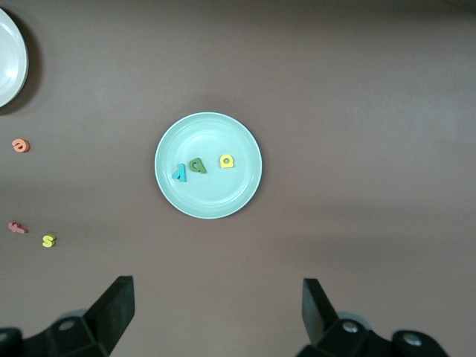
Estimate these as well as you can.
**how wide would u say the blue plate is**
7.8 inches

